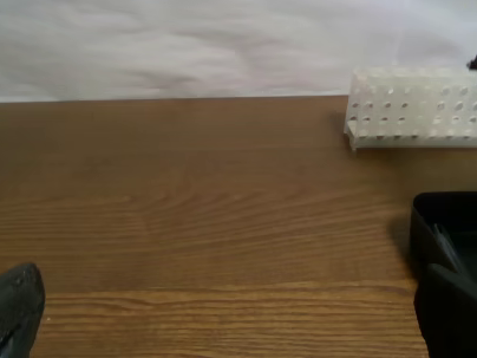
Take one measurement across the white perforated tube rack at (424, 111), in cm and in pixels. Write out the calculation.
Actual size ~ 9.9 cm
Opposite edges: (422, 68), (423, 147)
Apparent size = sqrt((423 - 422)**2 + (147 - 68)**2) = 79 px
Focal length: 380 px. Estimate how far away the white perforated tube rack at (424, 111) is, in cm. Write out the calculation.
Distance = focal length * actual size / apparent size = 380 * 9.9 / 79 = 47.6 cm
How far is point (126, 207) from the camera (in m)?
0.398
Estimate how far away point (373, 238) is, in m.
0.353
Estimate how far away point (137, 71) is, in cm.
61.5
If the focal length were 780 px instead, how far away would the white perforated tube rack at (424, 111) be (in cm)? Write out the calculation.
Distance = focal length * actual size / apparent size = 780 * 9.9 / 79 = 97.7 cm
